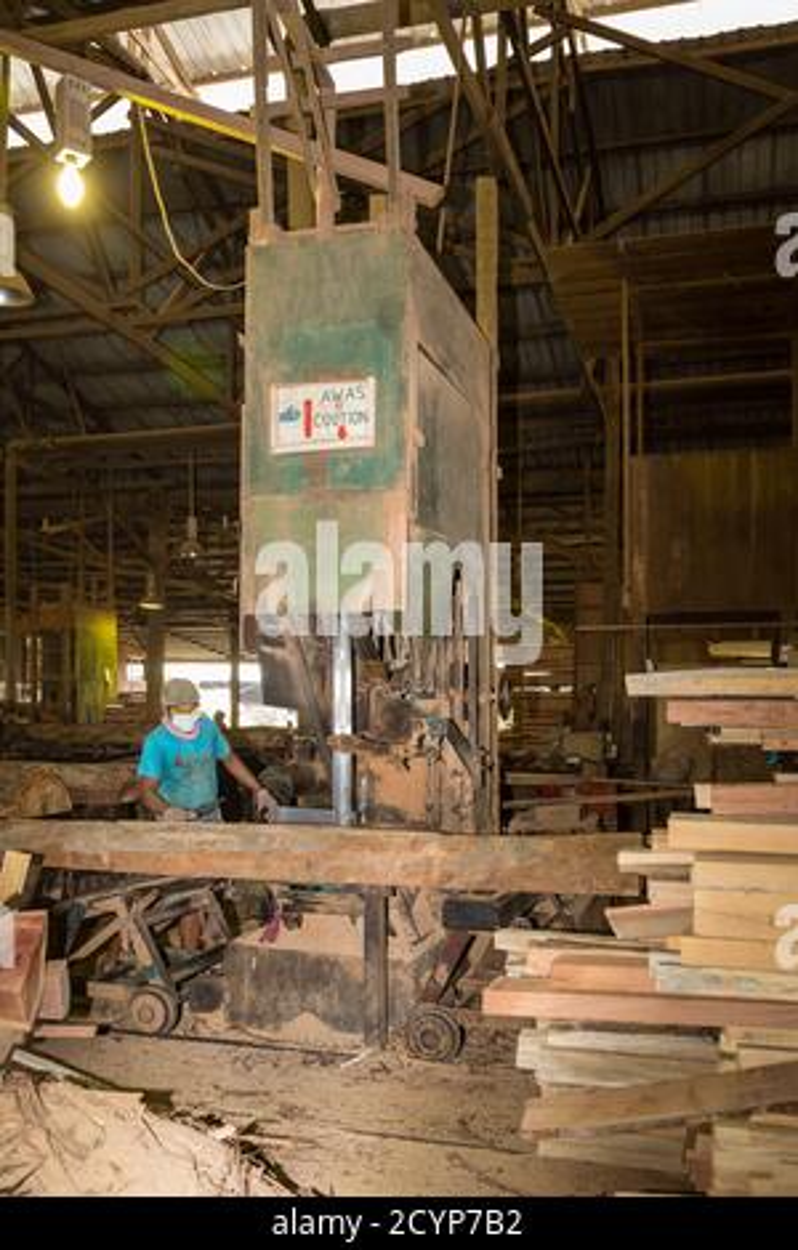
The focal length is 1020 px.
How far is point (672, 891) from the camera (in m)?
3.500
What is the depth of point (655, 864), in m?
3.506
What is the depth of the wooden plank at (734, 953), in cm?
307.6
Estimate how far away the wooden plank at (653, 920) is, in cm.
349.8
